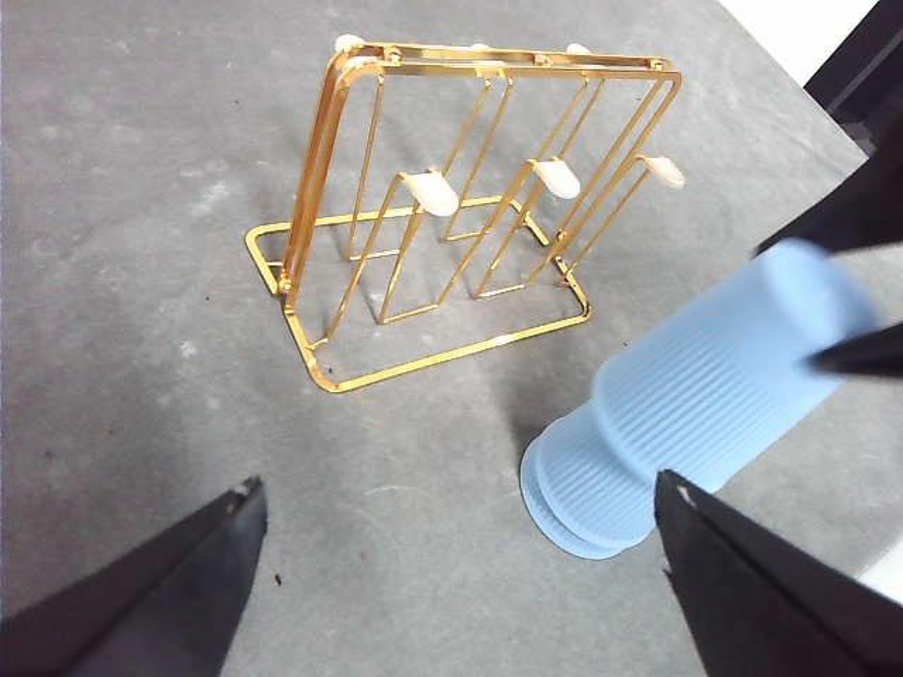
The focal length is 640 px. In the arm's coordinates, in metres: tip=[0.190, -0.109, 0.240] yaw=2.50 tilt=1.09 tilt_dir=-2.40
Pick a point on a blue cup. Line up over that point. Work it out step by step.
Blue cup: at (694, 401)
Where the gripper would land: below the picture
Gap right in the picture ≈ 0.126 m
Gap up in the picture ≈ 0.095 m
Picture right, in the arm's axes = (cos(yaw), sin(yaw)) = (cos(2.50), sin(2.50)) = (-0.801, 0.598)
Picture up, in the arm's axes = (-sin(yaw), cos(yaw)) = (-0.598, -0.801)
Move = gap right × picture right + gap up × picture up = 0.126 × (-0.801, 0.598) + 0.095 × (-0.598, -0.801) = (-0.158, -0.001) m
New position = tip + move = (0.190, -0.109) + (-0.158, -0.001) = (0.032, -0.110) m
Distance to move = √((-0.158)² + (-0.001)²) = 0.158 m
Lined up already (within 0.02 m)? 0.158 ≥ 0.02, so no
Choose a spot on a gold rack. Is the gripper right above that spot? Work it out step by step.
Gold rack: at (359, 57)
Where the gripper would land: below the picture
Gap right in the picture ≈ -0.035 m
Gap up in the picture ≈ 0.221 m
Picture right, in the arm's axes = (cos(yaw), sin(yaw)) = (cos(2.50), sin(2.50)) = (-0.801, 0.598)
Picture up, in the arm's axes = (-sin(yaw), cos(yaw)) = (-0.598, -0.801)
Move = gap right × picture right + gap up × picture up = -0.035 × (-0.801, 0.598) + 0.221 × (-0.598, -0.801) = (-0.104, -0.198) m
New position = tip + move = (0.190, -0.109) + (-0.104, -0.198) = (0.086, -0.307) m
Distance to move = √((-0.104)² + (-0.198)²) = 0.224 m
Lined up (within 0.02 m)? 0.224 ≥ 0.02, so no
